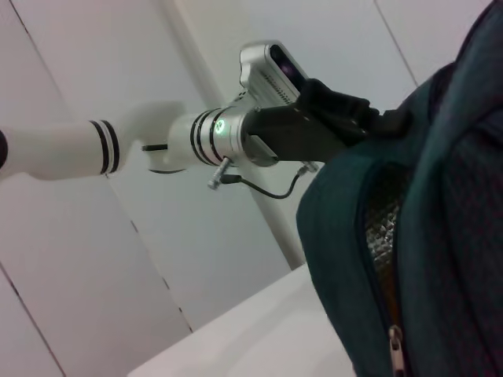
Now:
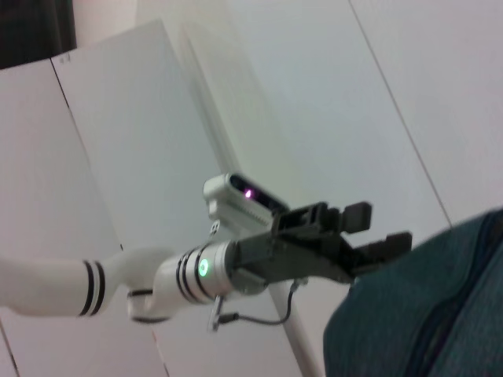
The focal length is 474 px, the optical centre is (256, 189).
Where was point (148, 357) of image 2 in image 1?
[145, 268]
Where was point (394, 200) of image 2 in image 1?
[368, 84]
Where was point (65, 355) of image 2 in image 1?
[64, 274]
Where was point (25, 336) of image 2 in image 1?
[21, 261]
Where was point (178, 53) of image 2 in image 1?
out of view
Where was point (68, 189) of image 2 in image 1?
[39, 114]
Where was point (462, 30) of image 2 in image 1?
out of view
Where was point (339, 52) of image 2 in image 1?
out of view
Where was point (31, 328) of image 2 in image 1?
[25, 254]
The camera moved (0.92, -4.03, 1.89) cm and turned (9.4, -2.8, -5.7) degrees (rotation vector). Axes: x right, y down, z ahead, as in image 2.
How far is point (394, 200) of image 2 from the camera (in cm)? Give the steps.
Match in image 1: (368, 84)
Lens distortion: small
Corrected for the turn = (368, 84) rotated by (-9.4, 2.8, 5.7) degrees = (396, 175)
Disparity in y = 175 - 200 = -25 px
Pixels from centre = 175 - 189 = -14 px
Depth = (focal length * move down - pixels from centre * move ahead) / disparity = (474 * (-4.03) - (-14) * 1.89) / (-25) = (-1910.22 - (-26.46)) / (-25) = -1883.76 / (-25) = 75.4 cm
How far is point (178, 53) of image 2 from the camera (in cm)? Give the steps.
Match in image 1: out of view, so can't triangulate
Estimated depth ≈ 146.5 cm
